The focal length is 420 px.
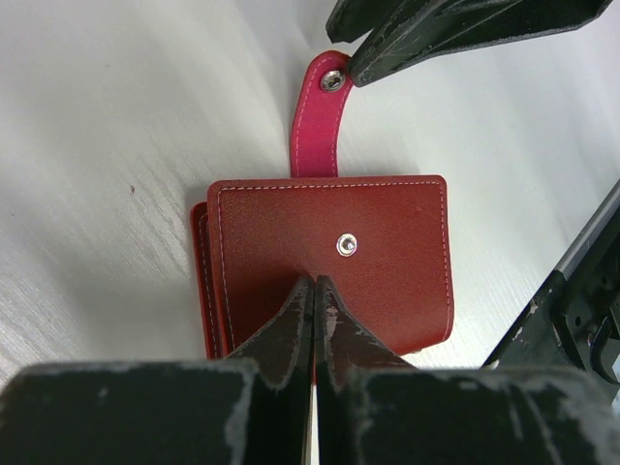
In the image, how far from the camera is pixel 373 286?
16.4 cm

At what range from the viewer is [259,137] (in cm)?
15.9

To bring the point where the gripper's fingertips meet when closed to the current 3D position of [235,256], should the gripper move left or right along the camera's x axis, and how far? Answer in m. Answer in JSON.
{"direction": "left", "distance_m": 0.026}

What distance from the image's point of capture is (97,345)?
0.434 ft

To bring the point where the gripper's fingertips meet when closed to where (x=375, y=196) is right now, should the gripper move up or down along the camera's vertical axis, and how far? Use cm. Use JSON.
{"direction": "up", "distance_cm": 3.3}

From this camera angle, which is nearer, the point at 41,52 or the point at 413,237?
the point at 41,52

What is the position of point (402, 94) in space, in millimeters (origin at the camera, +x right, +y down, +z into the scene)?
(43, -64, 193)

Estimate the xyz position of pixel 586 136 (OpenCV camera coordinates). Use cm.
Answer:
(18.5, -6.4, 27.3)

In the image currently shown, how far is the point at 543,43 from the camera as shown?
249 millimetres

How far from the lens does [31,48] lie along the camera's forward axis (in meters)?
0.124

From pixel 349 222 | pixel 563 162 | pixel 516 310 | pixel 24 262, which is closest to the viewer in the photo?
pixel 24 262

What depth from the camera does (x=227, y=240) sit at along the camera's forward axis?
5.44 inches

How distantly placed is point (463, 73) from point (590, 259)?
15.3 cm

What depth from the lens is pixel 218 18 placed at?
0.151 m

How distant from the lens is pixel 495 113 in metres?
0.227

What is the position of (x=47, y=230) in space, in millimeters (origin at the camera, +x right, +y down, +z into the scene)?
(-78, -1, 126)

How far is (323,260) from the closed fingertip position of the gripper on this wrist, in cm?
1.1

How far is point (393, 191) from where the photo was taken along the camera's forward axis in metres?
0.168

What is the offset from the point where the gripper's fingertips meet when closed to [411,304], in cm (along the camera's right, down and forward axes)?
(4.0, 1.1, 2.4)

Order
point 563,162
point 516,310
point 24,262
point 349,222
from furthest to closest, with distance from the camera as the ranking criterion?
1. point 563,162
2. point 516,310
3. point 349,222
4. point 24,262

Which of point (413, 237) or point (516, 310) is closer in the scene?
point (413, 237)

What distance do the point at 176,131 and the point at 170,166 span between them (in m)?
0.012

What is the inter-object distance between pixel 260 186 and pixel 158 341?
0.062 meters

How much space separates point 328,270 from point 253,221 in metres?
0.034

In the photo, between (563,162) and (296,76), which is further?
(563,162)

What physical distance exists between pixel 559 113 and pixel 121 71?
0.820ft

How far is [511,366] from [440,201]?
0.120m
